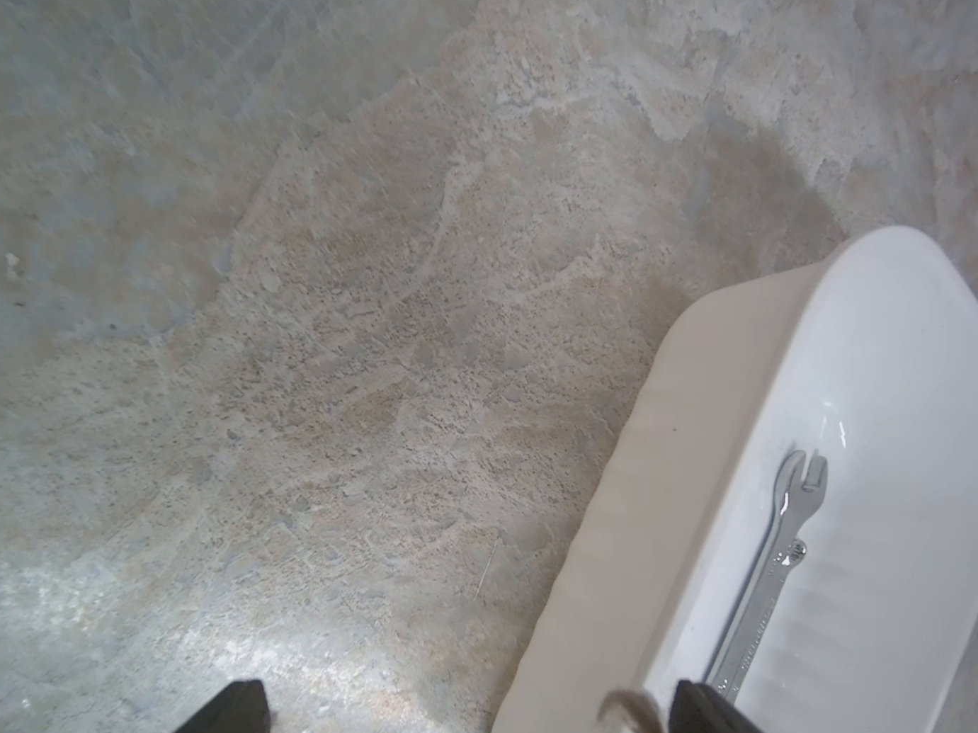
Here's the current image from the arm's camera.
* **range to the large chrome wrench from gripper tips:** 7.8 inches
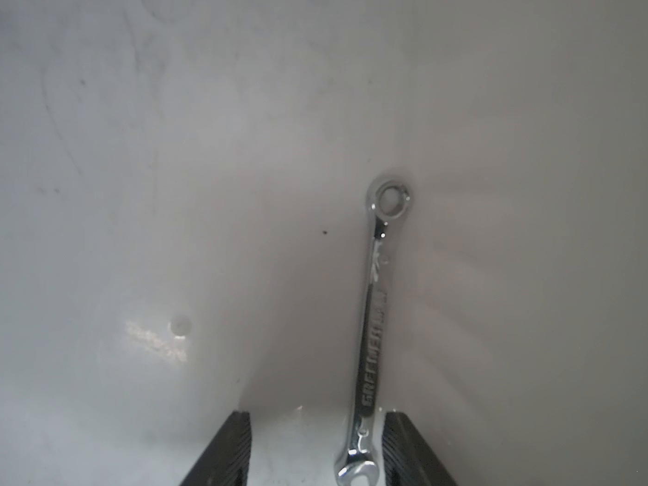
* **range to the large chrome wrench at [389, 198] from gripper tips:** 2.6 inches
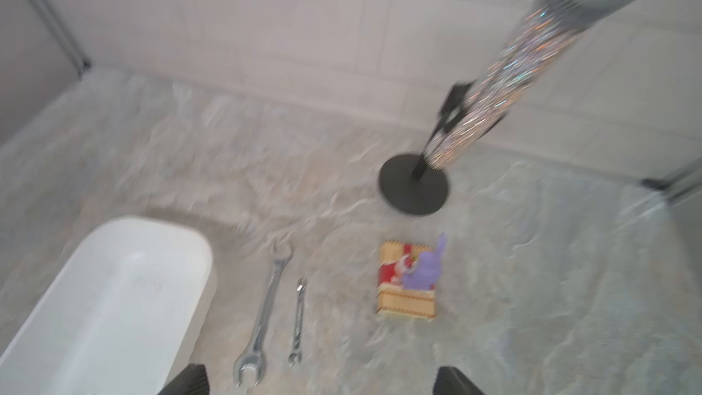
* **range to the wrench at [250, 360] from gripper tips:** 10.3 inches
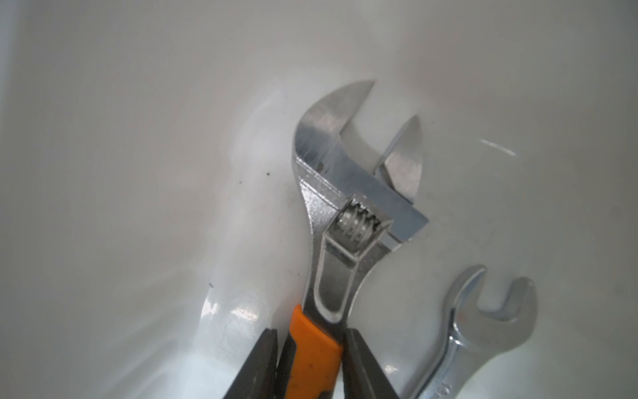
* **range to the smaller wrench at [481, 334] from gripper tips:** 2.9 inches
